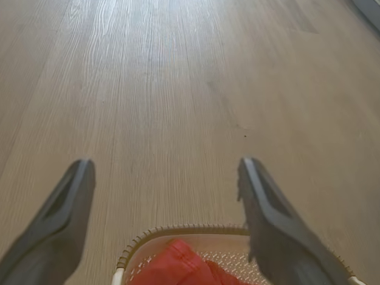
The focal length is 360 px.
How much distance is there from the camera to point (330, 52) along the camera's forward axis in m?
1.279

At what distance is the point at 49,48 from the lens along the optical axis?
921 mm

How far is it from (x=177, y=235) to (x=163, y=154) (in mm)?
317

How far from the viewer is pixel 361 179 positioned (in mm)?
834

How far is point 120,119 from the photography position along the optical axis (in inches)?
31.25

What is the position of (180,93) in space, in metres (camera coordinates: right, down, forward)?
(-0.027, -0.123, 0.908)

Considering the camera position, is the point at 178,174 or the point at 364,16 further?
the point at 364,16

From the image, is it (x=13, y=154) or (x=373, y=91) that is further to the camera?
(x=373, y=91)

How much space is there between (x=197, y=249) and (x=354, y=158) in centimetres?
57.2

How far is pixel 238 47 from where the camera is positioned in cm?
115.3

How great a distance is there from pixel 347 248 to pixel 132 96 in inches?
21.90

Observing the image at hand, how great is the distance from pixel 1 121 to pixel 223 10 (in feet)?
3.008

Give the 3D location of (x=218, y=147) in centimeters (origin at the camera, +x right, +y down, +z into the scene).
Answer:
(6.0, 1.1, 80.1)

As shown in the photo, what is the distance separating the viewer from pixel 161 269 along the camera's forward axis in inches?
16.77

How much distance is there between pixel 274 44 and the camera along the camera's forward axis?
1216 millimetres

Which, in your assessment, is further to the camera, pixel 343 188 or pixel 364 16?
pixel 364 16

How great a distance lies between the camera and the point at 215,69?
1.026 metres

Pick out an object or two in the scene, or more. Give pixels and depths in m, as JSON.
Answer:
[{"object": "basket", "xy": [186, 231], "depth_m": 0.449}]
